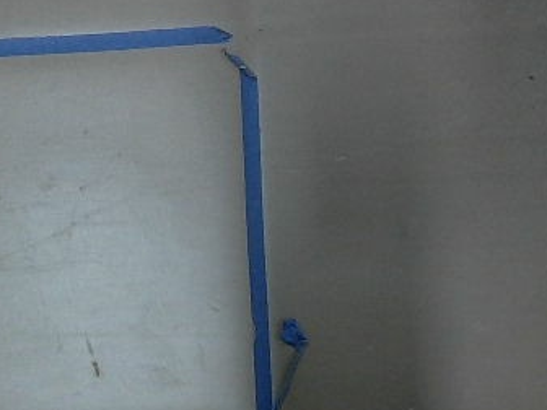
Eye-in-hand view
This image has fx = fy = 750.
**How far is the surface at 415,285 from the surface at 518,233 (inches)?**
2.6in.

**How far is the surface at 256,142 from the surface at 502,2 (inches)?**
6.2in.

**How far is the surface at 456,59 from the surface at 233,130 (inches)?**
5.3in.

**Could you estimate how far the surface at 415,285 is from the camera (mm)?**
455mm.

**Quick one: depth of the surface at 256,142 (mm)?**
442mm.

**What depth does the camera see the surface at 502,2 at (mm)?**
441mm.

